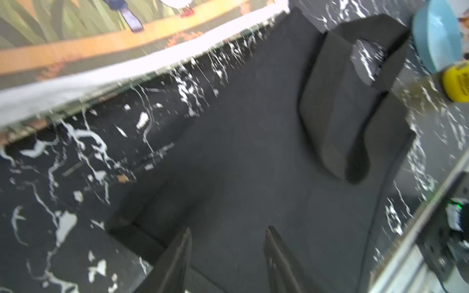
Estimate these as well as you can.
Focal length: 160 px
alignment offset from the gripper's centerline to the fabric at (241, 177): Right by 1.3 cm, down by 2.2 cm.
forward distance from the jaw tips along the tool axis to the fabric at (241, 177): 7.9 cm.
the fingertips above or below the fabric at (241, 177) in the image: Below.
